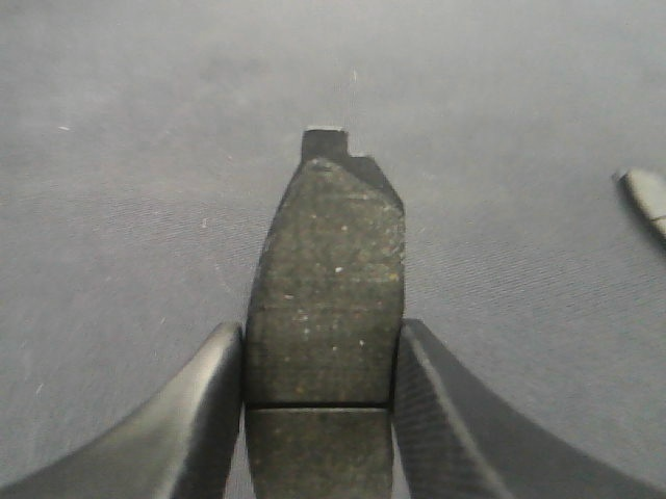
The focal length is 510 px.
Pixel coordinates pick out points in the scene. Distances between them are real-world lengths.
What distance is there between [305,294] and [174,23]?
0.55 meters

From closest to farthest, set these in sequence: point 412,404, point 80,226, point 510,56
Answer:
point 412,404, point 80,226, point 510,56

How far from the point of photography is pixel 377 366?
4.27 inches

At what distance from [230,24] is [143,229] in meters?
0.30

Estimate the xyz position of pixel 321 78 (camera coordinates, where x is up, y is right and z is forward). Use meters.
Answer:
(0.151, 0.001, 0.519)

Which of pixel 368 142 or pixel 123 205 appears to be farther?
pixel 368 142

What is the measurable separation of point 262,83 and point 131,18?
0.19 m

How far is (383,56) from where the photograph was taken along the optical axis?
549mm

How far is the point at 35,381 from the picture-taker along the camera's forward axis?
1.034ft

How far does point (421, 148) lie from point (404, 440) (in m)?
0.38

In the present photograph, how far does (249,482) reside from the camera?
28.7 centimetres

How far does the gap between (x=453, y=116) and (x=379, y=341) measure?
1.369 feet

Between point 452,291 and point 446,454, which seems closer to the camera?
point 446,454

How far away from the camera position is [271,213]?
404mm

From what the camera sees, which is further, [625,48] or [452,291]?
[625,48]

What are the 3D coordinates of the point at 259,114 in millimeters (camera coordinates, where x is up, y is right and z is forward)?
(105, -56, 479)

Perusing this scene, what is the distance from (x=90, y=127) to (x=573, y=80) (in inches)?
18.75

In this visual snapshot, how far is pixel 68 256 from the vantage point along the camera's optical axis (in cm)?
37.1

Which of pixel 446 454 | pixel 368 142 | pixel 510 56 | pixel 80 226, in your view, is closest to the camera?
pixel 446 454

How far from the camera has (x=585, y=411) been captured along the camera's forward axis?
31.8 centimetres

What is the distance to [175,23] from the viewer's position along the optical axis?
0.57 m

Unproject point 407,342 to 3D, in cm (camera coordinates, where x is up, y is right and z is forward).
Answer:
(-2.4, 1.8, 10.5)

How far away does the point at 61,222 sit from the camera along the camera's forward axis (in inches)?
15.34
